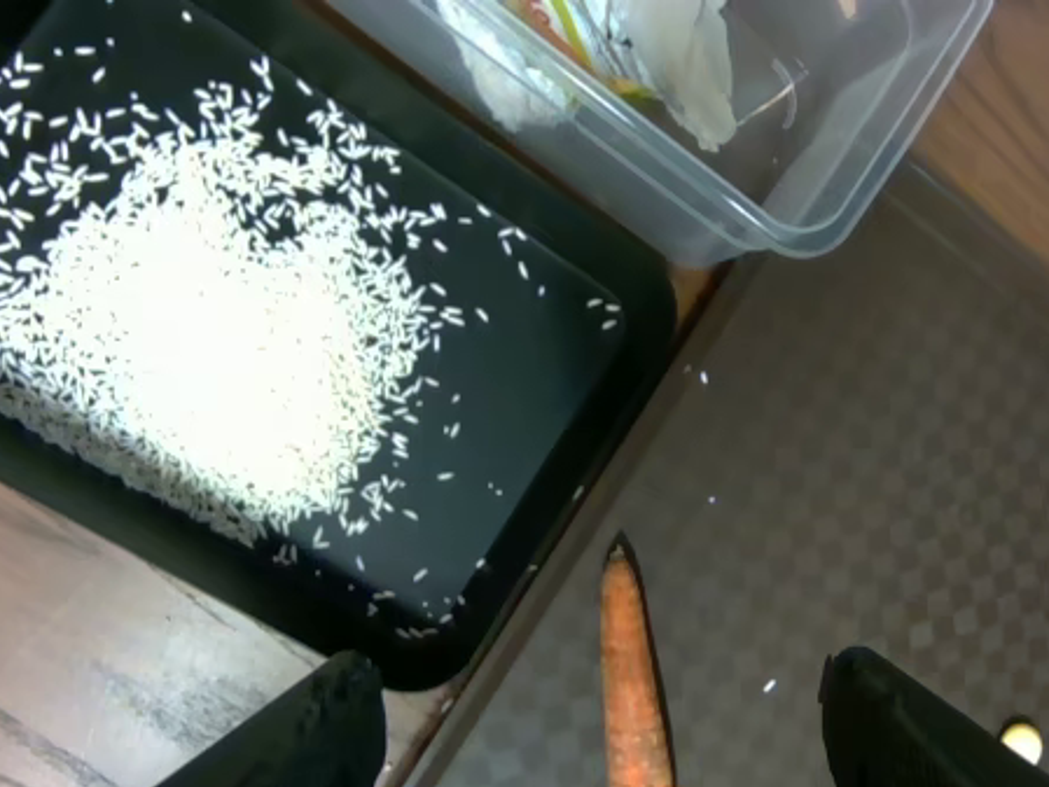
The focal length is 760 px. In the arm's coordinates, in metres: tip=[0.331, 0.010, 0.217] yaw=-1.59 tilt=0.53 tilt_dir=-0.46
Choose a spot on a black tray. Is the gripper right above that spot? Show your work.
Black tray: at (547, 374)
Where the gripper would land: (460, 509)
Gap right in the picture ~ 0.036 m
Gap up in the picture ~ 0.057 m
Picture right, in the arm's axes = (cos(yaw), sin(yaw)) = (cos(-1.59), sin(-1.59)) = (-0.019, -1.000)
Picture up, in the arm's axes = (-sin(yaw), cos(yaw)) = (1.000, -0.019)
Move = gap right * picture right + gap up * picture up = 0.036 * (-0.019, -1.000) + 0.057 * (1.000, -0.019) = (0.056, -0.037) m
Target = tip + move = (0.331, 0.010) + (0.056, -0.037) = (0.387, -0.027) m
Length of the move = sqrt(0.056**2 + (-0.037)**2) = 0.067 m
Lined up (within 0.02 m)? 0.067 >= 0.02, so no
